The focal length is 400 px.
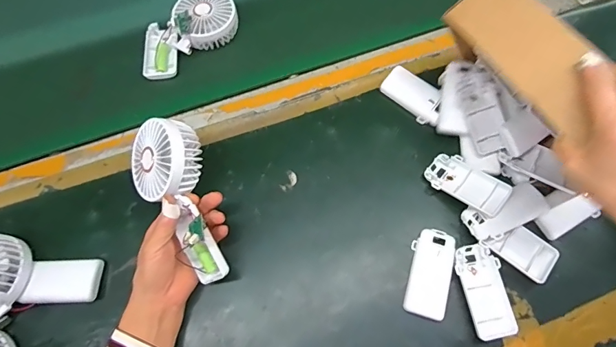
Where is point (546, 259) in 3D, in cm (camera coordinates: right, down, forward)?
(27.1, 9.7, 45.3)

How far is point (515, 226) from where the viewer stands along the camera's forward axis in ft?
1.492

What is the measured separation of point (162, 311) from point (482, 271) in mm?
345

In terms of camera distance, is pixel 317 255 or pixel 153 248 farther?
pixel 317 255

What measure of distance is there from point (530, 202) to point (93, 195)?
523mm

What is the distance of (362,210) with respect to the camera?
1.625 ft

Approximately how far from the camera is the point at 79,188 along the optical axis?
51.6 cm

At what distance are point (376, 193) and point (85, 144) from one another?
1.250 feet

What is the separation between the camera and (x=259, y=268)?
48.2cm

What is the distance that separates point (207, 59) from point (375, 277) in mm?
383

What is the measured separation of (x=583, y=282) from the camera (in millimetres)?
452

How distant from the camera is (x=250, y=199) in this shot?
505mm

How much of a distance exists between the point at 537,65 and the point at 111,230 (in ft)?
1.618

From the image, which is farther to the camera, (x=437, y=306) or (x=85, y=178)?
(x=85, y=178)

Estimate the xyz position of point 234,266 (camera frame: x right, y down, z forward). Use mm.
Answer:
(-84, 107, 482)

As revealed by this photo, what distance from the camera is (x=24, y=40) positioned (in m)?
0.658

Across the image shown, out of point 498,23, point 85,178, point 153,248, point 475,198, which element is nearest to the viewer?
point 498,23

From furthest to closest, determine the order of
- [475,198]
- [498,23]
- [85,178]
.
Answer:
1. [85,178]
2. [475,198]
3. [498,23]

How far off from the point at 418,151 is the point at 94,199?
40.7 cm

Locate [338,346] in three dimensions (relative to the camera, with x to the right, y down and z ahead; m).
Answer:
(0.034, 0.184, 0.446)

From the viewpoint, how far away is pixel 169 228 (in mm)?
429

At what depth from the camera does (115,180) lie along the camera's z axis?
515mm

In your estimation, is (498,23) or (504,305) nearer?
(498,23)
